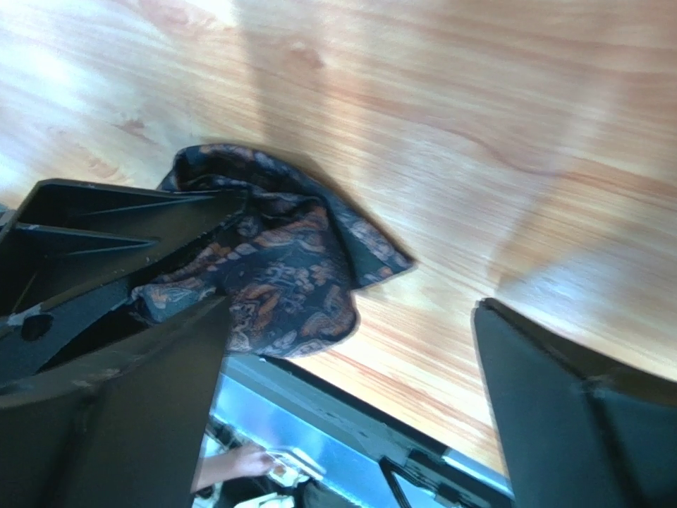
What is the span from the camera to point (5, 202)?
446mm

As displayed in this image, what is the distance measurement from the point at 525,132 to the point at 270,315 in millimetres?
100

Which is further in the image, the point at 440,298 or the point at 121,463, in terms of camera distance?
the point at 440,298

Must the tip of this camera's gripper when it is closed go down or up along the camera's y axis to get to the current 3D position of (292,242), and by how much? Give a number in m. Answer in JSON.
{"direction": "up", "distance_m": 0.021}

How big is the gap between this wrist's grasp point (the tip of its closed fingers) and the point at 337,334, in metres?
0.025

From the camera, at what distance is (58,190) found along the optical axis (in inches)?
6.94

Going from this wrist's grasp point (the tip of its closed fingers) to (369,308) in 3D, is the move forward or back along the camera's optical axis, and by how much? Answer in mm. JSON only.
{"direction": "forward", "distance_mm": 57}

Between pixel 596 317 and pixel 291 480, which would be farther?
pixel 291 480

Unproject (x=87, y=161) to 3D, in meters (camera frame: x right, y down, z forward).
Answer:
(-0.138, -0.051, 0.253)

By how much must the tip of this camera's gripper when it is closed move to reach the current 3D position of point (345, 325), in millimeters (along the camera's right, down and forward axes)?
(-1, 10, 21)

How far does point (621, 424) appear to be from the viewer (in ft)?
0.215

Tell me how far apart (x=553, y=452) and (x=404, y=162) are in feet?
0.261

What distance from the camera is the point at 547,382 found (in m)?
0.091

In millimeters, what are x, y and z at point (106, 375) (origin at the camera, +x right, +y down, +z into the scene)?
(-42, 22, 84)

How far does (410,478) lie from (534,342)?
0.306m

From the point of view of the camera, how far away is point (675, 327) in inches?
4.73

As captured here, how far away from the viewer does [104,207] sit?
17.7 centimetres

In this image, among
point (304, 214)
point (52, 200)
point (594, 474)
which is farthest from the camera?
point (52, 200)

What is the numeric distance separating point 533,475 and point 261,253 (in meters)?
0.099

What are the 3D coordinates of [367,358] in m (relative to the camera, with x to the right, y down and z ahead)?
(0.017, 0.059, 0.257)

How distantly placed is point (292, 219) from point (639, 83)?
0.106 meters

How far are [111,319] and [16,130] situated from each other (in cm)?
18.6

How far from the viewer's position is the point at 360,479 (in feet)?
1.815

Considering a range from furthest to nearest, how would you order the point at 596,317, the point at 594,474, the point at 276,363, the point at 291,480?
the point at 291,480
the point at 276,363
the point at 596,317
the point at 594,474

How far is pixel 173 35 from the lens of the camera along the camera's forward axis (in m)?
0.139

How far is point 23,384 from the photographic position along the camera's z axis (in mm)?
79

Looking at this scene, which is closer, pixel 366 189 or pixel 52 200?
pixel 366 189
